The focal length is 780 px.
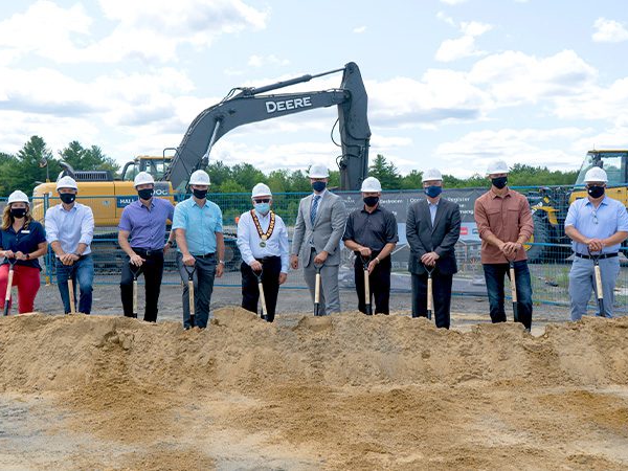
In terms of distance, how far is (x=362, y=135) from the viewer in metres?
18.4

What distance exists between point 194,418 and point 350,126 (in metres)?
13.0

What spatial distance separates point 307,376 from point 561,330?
260 centimetres

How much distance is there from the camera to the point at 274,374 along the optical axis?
7.38m

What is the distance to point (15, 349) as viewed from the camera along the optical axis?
7806 mm

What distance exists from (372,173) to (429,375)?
3858 centimetres

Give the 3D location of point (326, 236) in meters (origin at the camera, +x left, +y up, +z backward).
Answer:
(-0.14, -0.01, -8.98)

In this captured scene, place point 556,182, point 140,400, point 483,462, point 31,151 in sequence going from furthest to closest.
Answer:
point 31,151, point 556,182, point 140,400, point 483,462

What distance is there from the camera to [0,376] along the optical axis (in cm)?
759

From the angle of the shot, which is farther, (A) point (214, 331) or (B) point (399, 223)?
(B) point (399, 223)

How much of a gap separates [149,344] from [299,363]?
1.52m

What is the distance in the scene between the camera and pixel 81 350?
754 cm

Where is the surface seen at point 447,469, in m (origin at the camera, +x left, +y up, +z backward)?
(-0.84, -1.47, -4.91)

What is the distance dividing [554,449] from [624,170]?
626 inches

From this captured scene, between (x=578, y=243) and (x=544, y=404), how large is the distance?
249 centimetres

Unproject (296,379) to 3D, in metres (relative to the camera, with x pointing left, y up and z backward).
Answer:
(0.16, -1.35, -7.32)

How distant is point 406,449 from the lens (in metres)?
5.31

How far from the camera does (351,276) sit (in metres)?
14.2

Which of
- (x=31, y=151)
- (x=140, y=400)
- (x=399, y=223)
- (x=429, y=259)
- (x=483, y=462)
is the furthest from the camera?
(x=31, y=151)

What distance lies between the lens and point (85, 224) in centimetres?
886

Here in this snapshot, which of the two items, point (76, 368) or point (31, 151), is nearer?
point (76, 368)

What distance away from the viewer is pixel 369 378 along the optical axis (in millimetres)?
7330

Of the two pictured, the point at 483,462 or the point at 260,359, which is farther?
the point at 260,359
